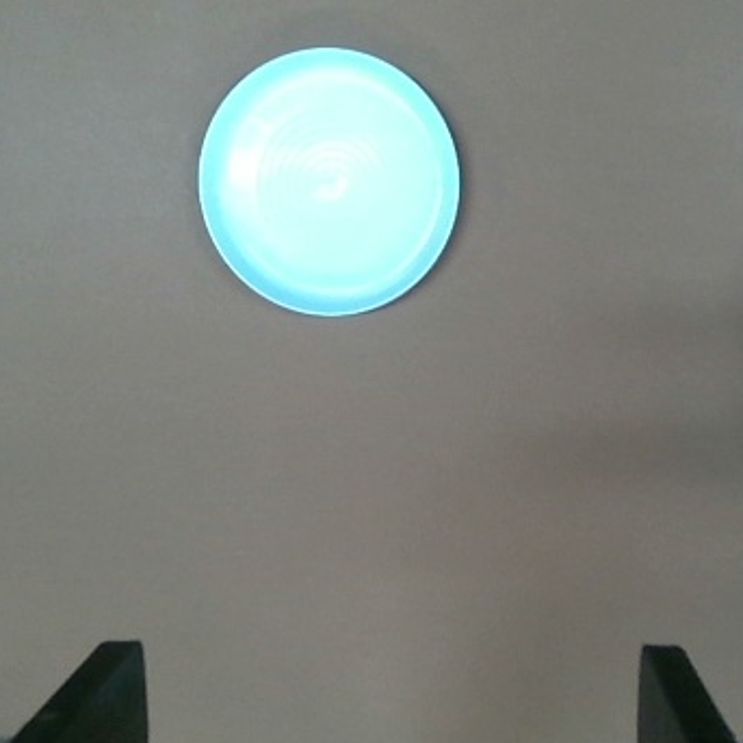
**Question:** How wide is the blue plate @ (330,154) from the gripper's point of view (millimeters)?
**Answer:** 185 mm

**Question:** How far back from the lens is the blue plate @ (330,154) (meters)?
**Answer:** 0.600 m

